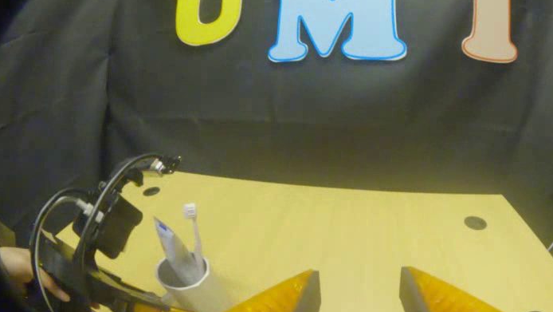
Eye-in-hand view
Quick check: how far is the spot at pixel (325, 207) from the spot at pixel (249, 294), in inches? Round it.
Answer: Around 11 in.
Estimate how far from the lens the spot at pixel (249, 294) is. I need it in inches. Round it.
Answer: Around 12 in.
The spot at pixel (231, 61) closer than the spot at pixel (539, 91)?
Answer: No.
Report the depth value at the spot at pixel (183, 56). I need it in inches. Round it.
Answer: Around 29 in.
